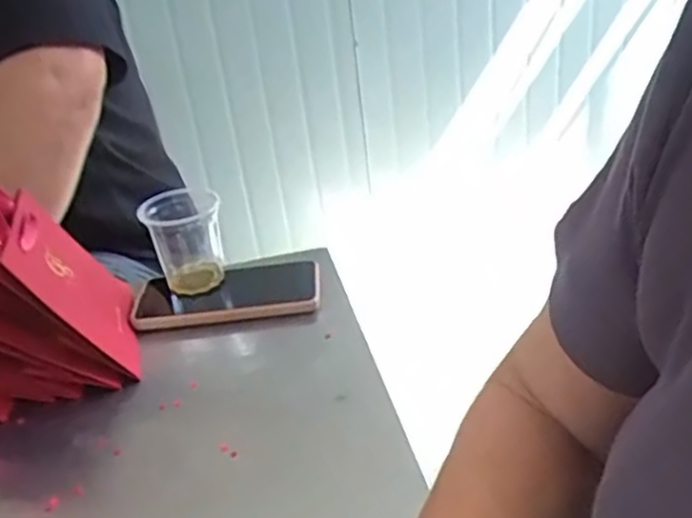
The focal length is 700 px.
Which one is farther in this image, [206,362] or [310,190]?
[310,190]

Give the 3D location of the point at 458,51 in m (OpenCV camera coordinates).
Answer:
(0.334, -0.613, 2.077)

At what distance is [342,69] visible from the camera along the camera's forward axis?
213.3 centimetres

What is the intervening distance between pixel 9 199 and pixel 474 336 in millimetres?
1880

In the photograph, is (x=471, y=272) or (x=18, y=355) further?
(x=471, y=272)

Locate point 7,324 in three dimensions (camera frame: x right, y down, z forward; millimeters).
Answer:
(-239, 46, 495)

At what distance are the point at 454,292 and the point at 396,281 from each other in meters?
0.208

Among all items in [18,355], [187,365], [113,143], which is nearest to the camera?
[18,355]

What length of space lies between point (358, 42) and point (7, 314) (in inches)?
71.04

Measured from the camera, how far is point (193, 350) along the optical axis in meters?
0.594

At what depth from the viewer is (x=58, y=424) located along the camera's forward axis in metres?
0.510

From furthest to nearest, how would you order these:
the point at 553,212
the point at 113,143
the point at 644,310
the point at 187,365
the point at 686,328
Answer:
1. the point at 553,212
2. the point at 113,143
3. the point at 187,365
4. the point at 644,310
5. the point at 686,328

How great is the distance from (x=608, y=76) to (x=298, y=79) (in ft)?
3.143

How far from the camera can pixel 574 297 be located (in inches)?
12.73

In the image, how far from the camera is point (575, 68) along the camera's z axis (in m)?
2.128

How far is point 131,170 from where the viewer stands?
103.0 centimetres

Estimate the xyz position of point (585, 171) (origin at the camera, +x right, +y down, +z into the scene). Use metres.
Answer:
(0.770, -0.280, 2.255)

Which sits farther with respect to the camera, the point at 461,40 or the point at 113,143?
the point at 461,40

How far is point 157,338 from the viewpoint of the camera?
1.982 feet

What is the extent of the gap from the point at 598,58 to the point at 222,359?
1903 mm

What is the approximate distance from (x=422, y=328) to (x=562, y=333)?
1930 mm

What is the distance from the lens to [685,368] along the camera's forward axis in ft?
0.743

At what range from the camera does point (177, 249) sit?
2.146 ft
